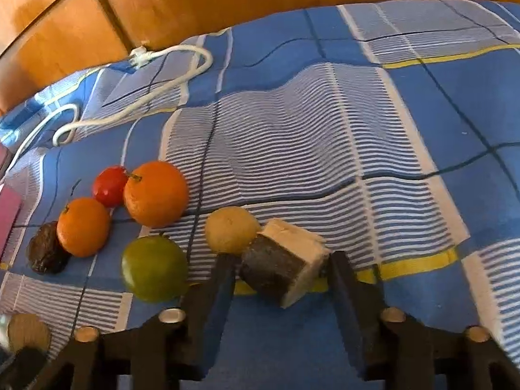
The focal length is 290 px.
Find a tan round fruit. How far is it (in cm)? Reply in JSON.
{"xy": [231, 229], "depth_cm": 12.9}
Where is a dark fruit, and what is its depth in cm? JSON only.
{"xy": [46, 254], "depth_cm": 14.9}
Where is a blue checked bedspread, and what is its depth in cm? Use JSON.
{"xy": [477, 135], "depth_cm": 13.8}
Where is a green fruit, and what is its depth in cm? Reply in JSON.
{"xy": [154, 268], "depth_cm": 11.7}
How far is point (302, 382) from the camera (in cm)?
9.1
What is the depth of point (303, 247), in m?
0.105
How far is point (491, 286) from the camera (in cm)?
8.7
